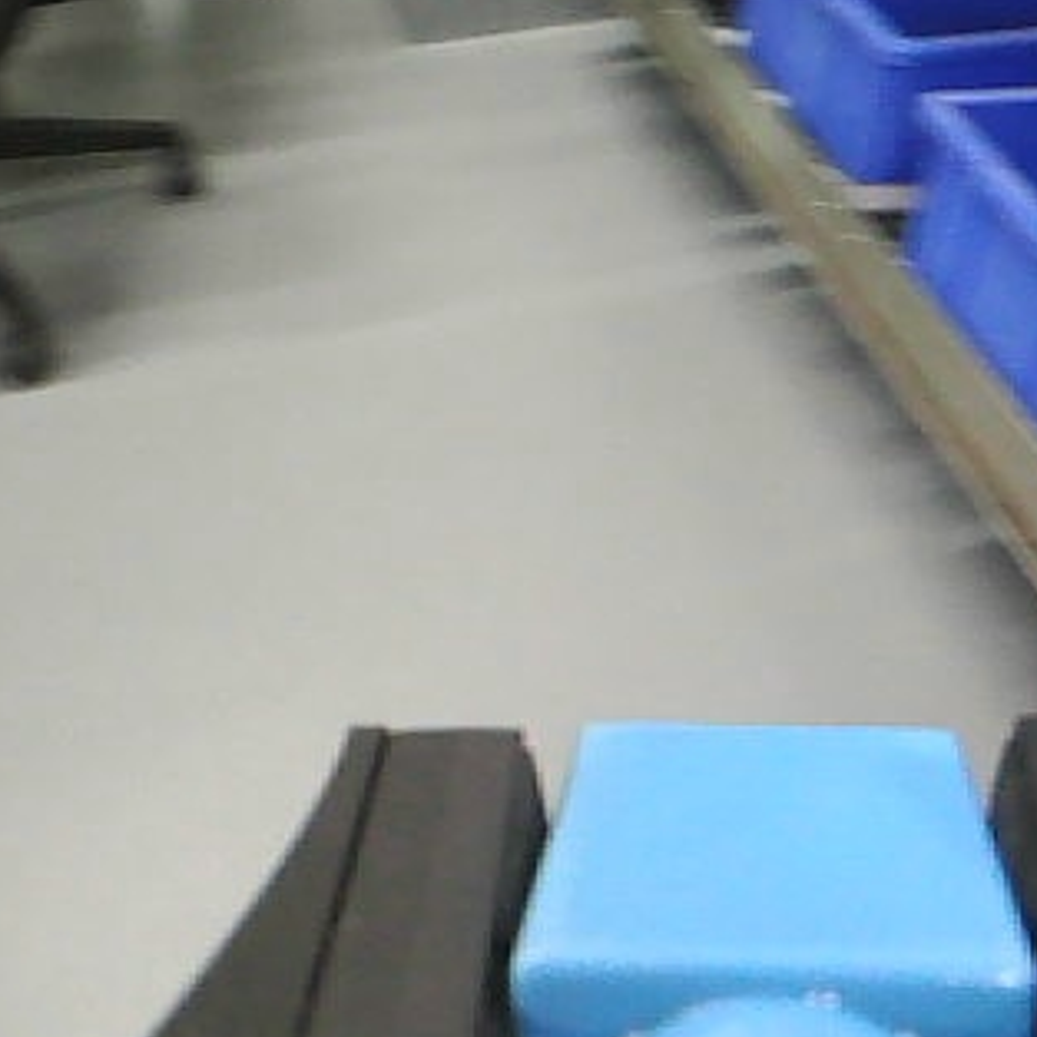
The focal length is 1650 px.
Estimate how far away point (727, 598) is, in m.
1.608
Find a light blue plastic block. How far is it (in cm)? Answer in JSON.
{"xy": [730, 859], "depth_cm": 11.0}
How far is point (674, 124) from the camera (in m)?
2.273
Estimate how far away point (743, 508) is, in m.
1.705
